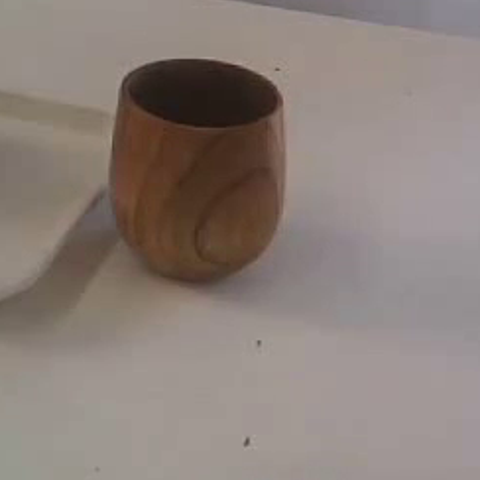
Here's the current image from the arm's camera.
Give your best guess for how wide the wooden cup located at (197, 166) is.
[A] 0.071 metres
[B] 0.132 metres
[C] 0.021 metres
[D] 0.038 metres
A
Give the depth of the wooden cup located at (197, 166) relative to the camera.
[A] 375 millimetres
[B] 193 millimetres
A
